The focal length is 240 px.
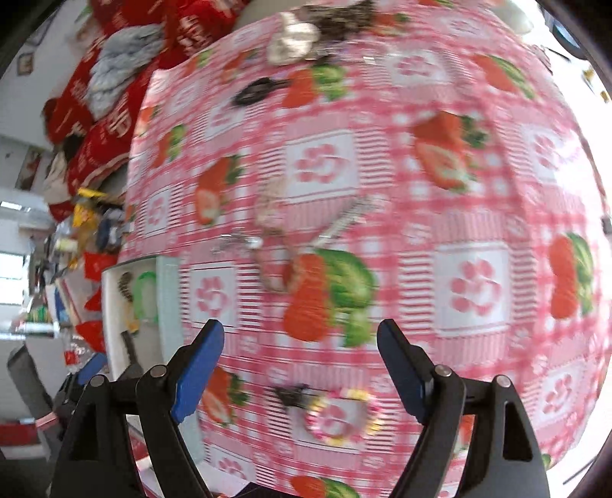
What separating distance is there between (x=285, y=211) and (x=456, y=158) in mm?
164

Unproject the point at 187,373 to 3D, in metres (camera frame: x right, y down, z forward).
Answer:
(-0.041, 0.040, 0.072)

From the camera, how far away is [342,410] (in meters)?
0.175

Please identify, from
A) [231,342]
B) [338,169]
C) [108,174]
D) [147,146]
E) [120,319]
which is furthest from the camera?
[108,174]

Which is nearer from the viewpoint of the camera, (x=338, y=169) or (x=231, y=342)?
(x=338, y=169)

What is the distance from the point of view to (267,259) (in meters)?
0.216

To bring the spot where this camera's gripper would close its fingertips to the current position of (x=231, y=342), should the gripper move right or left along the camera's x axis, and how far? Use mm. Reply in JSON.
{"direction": "left", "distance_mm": 71}

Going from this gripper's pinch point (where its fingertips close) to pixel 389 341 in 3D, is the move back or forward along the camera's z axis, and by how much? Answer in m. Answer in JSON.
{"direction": "back", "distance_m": 0.037}

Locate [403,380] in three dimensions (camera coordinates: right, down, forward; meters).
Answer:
(0.039, 0.045, 0.075)

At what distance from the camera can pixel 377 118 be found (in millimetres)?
186

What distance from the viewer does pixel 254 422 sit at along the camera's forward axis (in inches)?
8.18

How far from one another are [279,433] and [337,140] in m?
0.297

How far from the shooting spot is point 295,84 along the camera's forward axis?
226 mm

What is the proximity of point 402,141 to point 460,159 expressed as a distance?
5.5 cm

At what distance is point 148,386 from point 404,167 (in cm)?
21.9

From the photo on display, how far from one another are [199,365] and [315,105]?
0.254 meters

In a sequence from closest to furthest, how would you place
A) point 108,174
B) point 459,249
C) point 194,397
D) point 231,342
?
point 194,397 < point 459,249 < point 231,342 < point 108,174

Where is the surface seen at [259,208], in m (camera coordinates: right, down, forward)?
(-0.039, -0.052, 0.224)

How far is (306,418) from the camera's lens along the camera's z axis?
7.31 inches

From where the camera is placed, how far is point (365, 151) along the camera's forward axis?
0.620 feet

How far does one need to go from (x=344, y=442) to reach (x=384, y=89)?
1.153ft

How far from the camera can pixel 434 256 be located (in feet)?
0.525

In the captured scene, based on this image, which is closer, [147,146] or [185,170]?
[185,170]

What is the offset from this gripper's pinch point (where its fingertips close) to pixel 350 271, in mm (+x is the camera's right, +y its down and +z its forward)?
(40, -29, 56)

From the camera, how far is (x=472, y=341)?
140 millimetres

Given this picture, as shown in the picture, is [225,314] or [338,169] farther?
[225,314]

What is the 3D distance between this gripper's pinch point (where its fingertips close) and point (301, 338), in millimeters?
73
